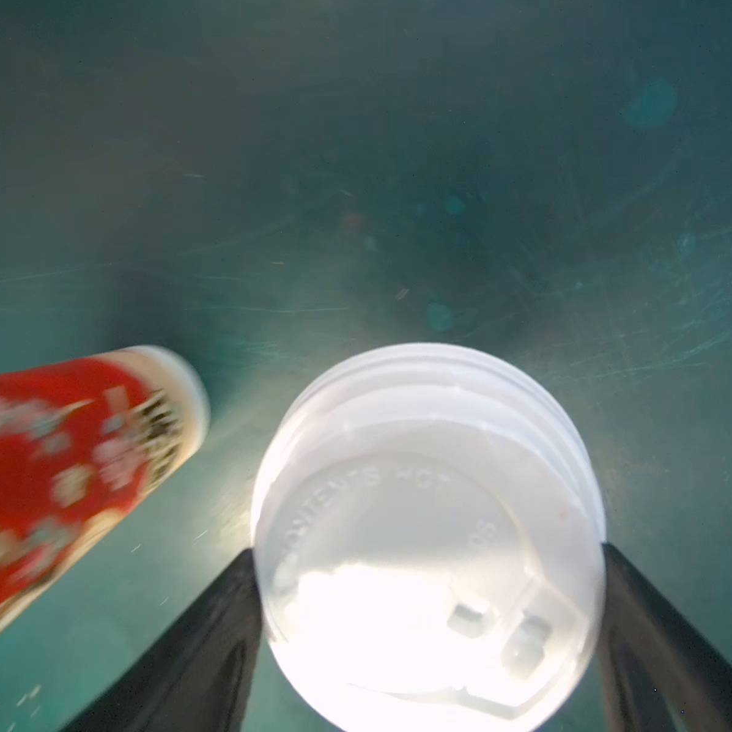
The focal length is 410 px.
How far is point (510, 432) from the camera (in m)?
0.082
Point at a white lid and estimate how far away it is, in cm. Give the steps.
Pixel: (427, 513)
Endpoints: (252, 537), (603, 537)
Apparent size = 603 - 252 = 351 px
True size ≈ 7.4 cm
Depth = focal length × true size / apparent size = 410 × 7.4 / 351 = 8.6 cm
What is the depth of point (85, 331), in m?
0.204
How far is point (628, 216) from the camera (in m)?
0.177
